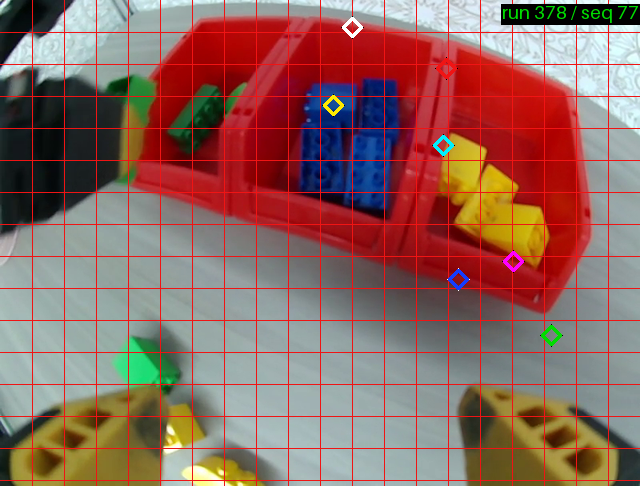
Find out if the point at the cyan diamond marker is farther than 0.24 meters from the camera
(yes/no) no
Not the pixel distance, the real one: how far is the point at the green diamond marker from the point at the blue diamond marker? roughly 0.108 meters
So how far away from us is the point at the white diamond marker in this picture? roughly 0.228 meters
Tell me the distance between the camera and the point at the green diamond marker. roughly 0.206 meters
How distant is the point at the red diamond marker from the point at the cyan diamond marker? roughly 0.074 meters
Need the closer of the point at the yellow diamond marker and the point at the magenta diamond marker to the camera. the point at the magenta diamond marker
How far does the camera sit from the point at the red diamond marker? roughly 0.200 meters
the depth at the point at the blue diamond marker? roughly 0.200 meters
